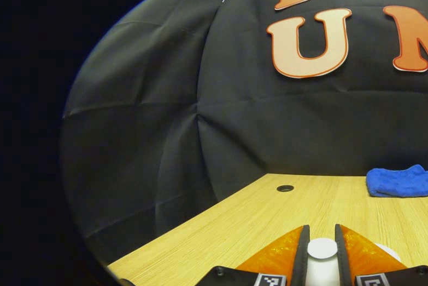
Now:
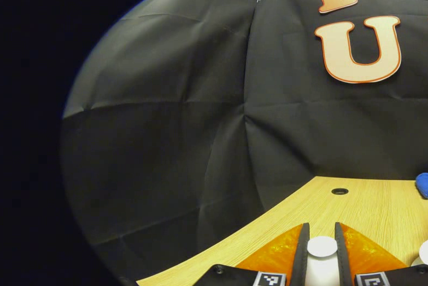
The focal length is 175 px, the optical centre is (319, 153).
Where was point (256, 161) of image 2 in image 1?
[209, 159]
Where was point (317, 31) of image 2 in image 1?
[269, 28]
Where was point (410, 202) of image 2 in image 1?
[355, 200]
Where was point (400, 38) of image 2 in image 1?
[349, 30]
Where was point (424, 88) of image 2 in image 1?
[373, 80]
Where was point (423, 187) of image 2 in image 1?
[371, 183]
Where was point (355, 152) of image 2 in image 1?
[301, 148]
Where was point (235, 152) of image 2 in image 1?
[188, 151]
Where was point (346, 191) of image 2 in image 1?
[292, 188]
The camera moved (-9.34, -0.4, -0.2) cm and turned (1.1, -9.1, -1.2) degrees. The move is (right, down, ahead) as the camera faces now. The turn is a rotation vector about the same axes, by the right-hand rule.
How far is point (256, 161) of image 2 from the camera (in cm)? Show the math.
Match in image 1: (209, 159)
Lens distortion: too large to triangulate
Estimated depth ≈ 68.4 cm
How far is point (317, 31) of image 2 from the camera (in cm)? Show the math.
Match in image 1: (269, 28)
Lens distortion: too large to triangulate
Estimated depth ≈ 51.0 cm
